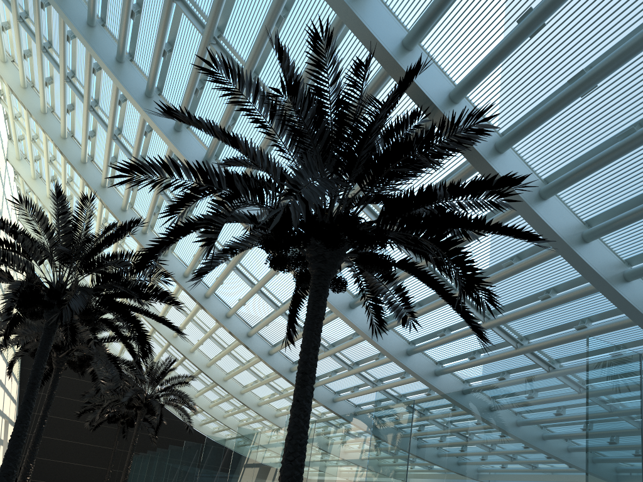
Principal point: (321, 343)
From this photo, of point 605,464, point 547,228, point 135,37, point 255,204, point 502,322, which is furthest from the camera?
point 135,37

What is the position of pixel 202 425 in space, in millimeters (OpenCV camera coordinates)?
(-7578, 5249, 34864)

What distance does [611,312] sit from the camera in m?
9.76

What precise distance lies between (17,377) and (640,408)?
3319 cm

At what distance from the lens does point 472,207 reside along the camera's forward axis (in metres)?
7.24

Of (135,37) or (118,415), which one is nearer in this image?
(135,37)

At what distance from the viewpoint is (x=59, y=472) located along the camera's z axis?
105 ft

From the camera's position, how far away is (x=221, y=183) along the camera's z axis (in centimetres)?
660

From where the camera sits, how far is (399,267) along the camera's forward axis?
7.50 meters

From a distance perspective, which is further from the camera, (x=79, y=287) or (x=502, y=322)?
(x=502, y=322)

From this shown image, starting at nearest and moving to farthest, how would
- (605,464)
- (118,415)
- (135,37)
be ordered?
1. (605,464)
2. (135,37)
3. (118,415)

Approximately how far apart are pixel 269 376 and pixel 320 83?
1616 centimetres

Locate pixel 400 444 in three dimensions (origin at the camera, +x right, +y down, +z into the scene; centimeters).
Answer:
(90, 115, 619)

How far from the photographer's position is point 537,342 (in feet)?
36.2

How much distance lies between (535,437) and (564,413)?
0.33 metres

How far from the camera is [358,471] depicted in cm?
717

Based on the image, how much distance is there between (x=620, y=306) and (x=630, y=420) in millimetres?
5610

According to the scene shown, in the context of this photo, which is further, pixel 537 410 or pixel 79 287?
pixel 79 287

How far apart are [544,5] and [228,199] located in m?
4.23

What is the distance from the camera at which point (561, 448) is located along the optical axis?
14.1 feet

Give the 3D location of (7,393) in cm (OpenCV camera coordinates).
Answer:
(-1503, 241, 2623)

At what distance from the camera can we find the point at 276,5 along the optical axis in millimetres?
8338

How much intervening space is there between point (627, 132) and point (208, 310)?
13.8 m
